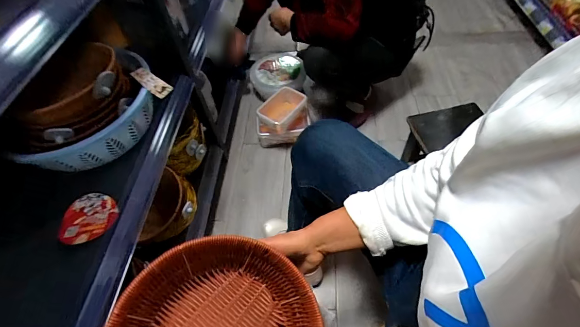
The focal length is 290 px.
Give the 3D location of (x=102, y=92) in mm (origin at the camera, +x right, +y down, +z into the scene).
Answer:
(-328, -125, 513)

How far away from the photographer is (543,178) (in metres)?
0.21

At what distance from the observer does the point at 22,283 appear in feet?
1.94

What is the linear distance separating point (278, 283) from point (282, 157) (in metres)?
0.72

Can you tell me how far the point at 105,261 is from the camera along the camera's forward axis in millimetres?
692

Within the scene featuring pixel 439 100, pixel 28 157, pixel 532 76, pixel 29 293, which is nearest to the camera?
pixel 532 76

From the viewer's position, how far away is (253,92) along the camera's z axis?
1.30 m

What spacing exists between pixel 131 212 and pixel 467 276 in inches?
29.59

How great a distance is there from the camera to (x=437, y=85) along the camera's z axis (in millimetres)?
1293

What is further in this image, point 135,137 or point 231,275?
point 135,137

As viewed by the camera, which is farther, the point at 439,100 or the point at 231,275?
the point at 439,100

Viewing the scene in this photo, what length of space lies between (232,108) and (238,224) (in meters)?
0.54

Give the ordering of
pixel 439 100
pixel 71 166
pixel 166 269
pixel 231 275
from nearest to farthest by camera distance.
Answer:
pixel 166 269
pixel 231 275
pixel 71 166
pixel 439 100

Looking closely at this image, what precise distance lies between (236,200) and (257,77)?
21.36 inches

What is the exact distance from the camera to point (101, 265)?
68.4 cm

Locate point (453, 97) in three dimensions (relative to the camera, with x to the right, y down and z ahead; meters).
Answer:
(0.716, -0.288, 1.281)

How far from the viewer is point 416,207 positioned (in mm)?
388

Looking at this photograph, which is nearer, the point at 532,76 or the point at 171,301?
the point at 532,76

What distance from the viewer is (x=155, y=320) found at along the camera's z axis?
0.38 meters

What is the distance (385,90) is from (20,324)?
1241 millimetres

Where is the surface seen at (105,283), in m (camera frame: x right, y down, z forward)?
(-0.430, 0.281, 0.683)

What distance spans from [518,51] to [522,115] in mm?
1565

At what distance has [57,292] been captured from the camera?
0.62 meters
